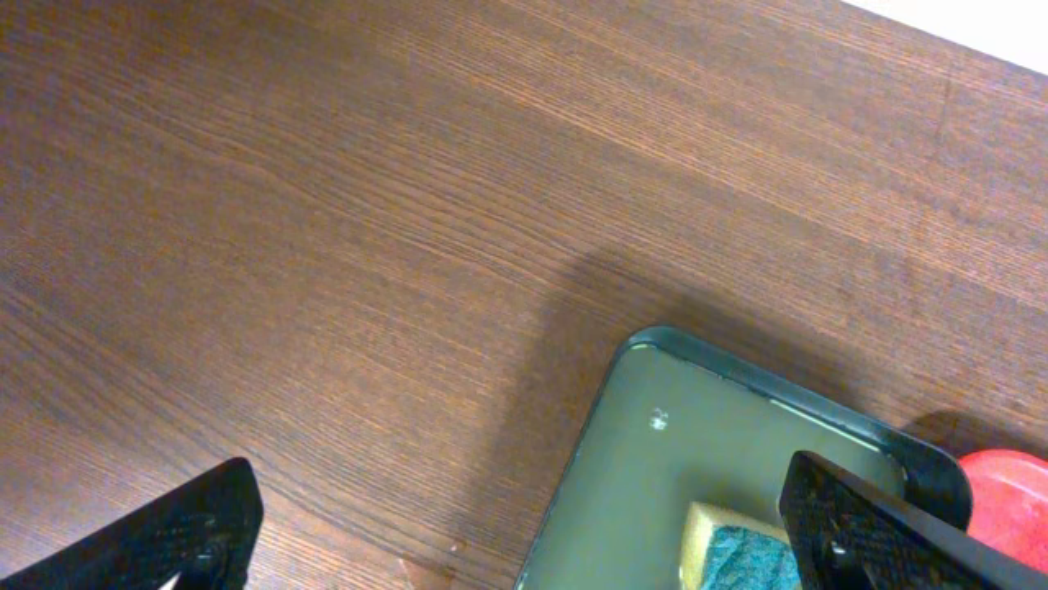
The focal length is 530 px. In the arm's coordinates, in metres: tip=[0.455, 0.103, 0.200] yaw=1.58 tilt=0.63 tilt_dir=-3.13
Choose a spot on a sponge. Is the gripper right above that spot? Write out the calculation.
Sponge: pixel (737, 556)
Spot straight below the gripper: (522, 419)
Gap right in the image ~ 0.106 m
Gap up in the image ~ -0.063 m
Image right, in the arm's axes = (cos(yaw), sin(yaw)) = (cos(1.58), sin(1.58)) = (-0.009, 1.000)
Image up, in the arm's axes = (-sin(yaw), cos(yaw)) = (-1.000, -0.009)
Move = gap right * image right + gap up * image up = 0.106 * (-0.009, 1.000) + (-0.063) * (-1.000, -0.009) = (0.062, 0.107) m
Target = tip + move = (0.455, 0.103) + (0.062, 0.107) = (0.517, 0.210) m
Distance to move = sqrt(0.062**2 + 0.107**2) = 0.124 m
Lined up (within 0.02 m)? 0.124 >= 0.02, so no
